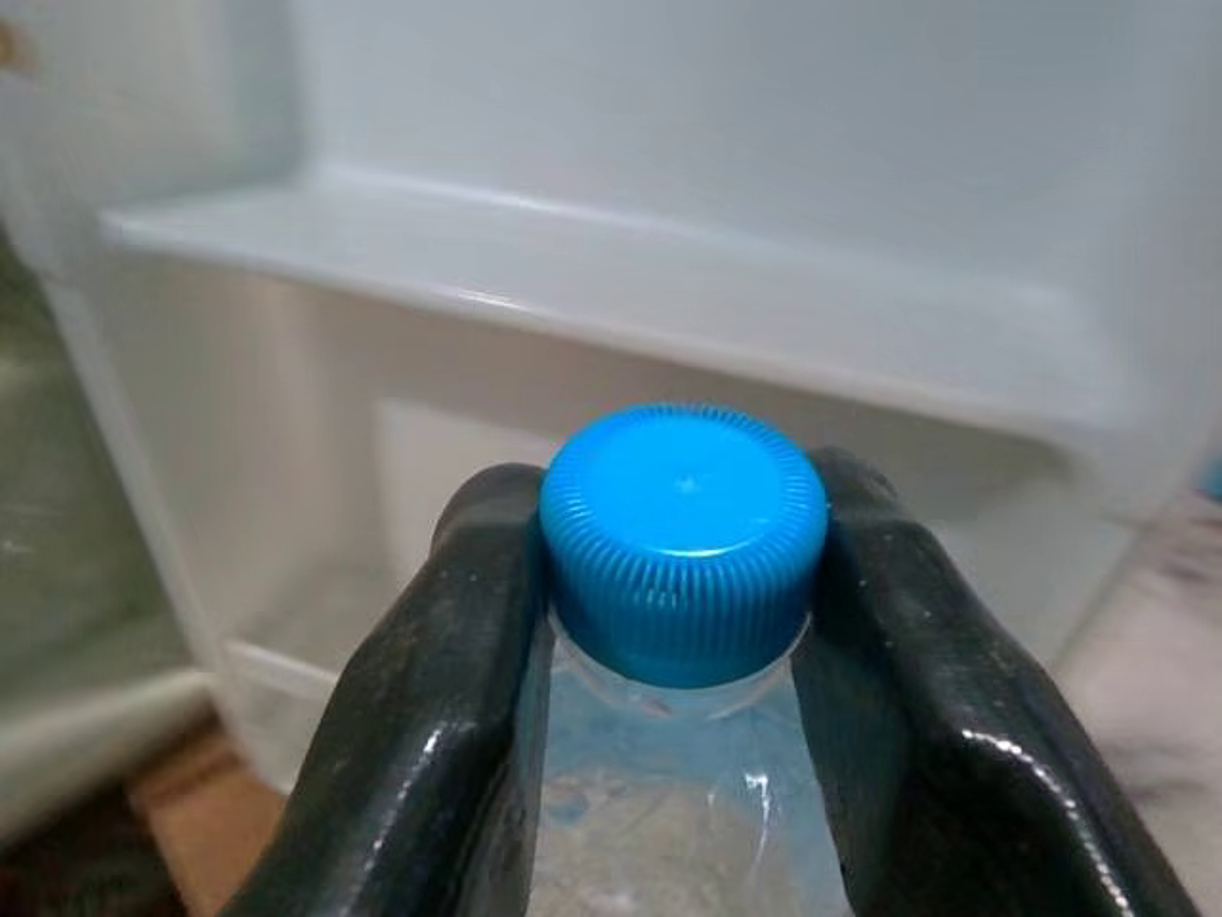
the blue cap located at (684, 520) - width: 2.8 cm
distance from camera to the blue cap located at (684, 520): 7.5 cm
